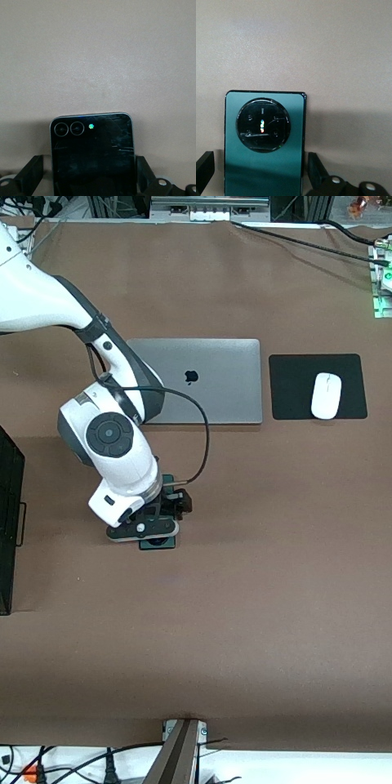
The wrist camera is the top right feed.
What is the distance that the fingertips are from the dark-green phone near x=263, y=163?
0.023 m.
